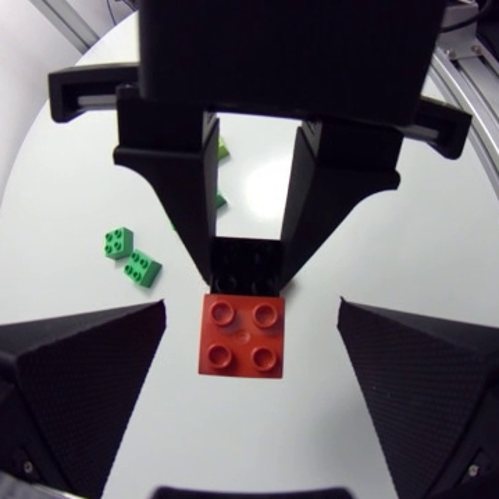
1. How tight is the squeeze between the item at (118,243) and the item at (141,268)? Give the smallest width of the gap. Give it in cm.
1.9
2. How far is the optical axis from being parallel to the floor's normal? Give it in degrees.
27
